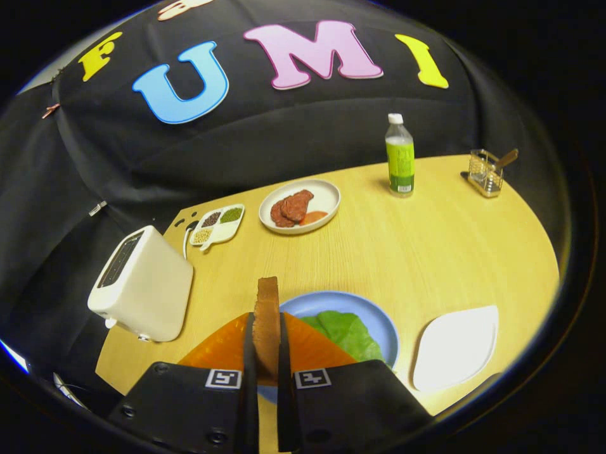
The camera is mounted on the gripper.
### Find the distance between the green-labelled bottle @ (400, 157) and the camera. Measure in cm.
36.9 centimetres

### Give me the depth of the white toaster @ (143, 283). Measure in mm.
236 millimetres

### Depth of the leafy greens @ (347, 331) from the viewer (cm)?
22.0 centimetres

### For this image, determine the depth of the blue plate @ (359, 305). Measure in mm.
257 millimetres

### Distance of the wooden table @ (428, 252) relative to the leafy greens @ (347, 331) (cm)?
20.9 centimetres

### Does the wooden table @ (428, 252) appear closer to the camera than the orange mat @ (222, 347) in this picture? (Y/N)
N

